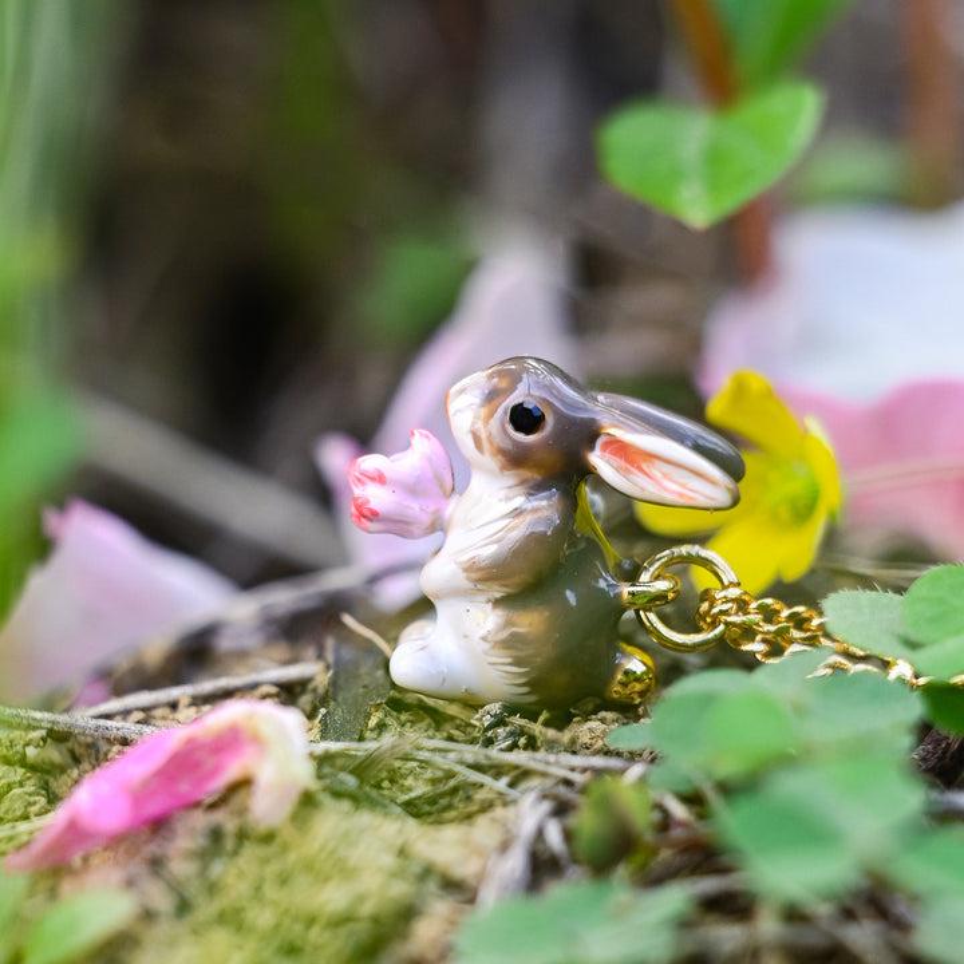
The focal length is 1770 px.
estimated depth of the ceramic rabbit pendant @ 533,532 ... 3.3 inches
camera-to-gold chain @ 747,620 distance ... 3.4 inches
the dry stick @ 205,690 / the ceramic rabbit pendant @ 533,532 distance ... 0.8 inches
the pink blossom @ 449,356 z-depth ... 4.6 inches
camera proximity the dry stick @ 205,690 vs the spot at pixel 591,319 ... The dry stick @ 205,690
